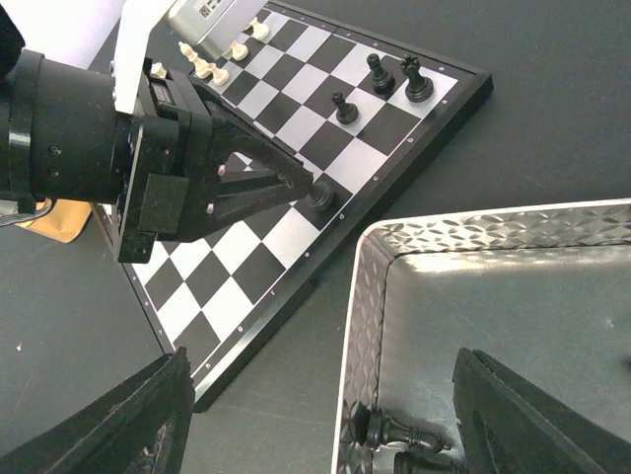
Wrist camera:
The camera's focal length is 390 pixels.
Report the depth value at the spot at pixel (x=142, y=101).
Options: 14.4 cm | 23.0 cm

14.4 cm

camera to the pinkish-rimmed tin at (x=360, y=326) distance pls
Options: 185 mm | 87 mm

185 mm

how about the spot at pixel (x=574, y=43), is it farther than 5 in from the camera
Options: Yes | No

Yes

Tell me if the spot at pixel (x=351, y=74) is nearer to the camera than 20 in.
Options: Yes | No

Yes

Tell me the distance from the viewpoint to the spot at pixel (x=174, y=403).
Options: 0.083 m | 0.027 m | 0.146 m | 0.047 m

0.083 m

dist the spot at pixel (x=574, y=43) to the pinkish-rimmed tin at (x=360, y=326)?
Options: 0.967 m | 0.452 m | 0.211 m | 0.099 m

0.211 m

